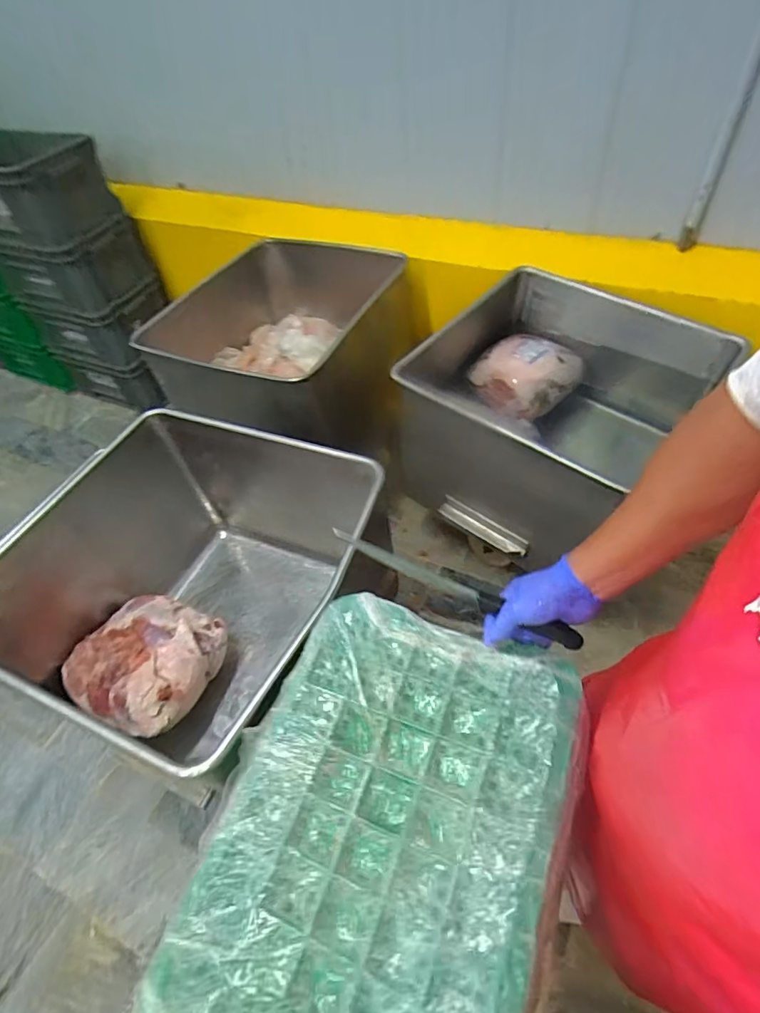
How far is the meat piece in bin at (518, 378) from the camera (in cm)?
148.6
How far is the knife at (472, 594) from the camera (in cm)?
65.6
